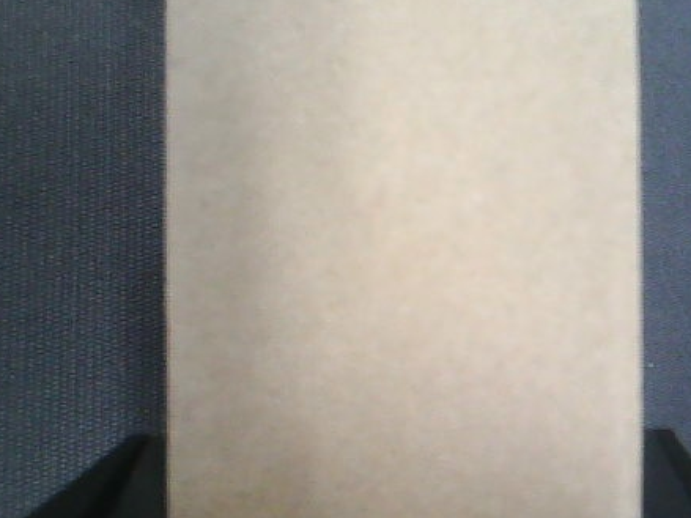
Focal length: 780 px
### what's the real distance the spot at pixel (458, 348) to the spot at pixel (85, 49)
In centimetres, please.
It's about 17.0 cm.

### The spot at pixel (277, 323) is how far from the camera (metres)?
Its depth is about 0.081 m.

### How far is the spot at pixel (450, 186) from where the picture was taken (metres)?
I'd say 0.081 m.

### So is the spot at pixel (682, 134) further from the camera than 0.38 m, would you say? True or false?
false

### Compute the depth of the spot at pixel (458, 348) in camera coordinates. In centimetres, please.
It's about 7.9 cm away.

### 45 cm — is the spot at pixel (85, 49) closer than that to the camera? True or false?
true

